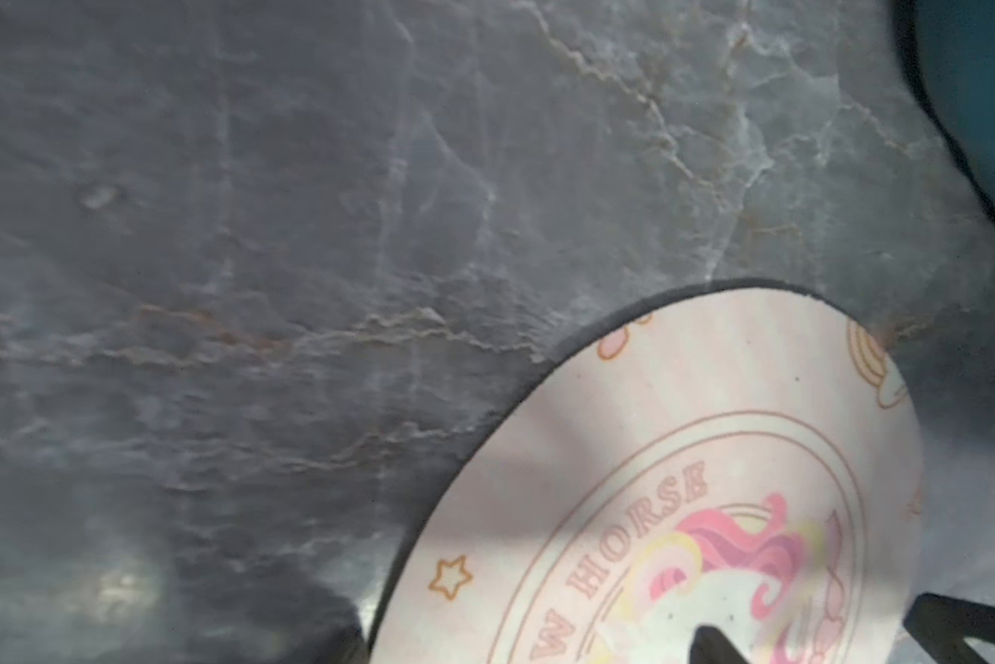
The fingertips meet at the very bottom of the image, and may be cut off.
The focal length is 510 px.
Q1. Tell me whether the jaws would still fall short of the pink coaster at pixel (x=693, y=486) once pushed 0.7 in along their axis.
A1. yes

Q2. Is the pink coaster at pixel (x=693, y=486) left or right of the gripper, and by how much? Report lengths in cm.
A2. right: 4.2 cm

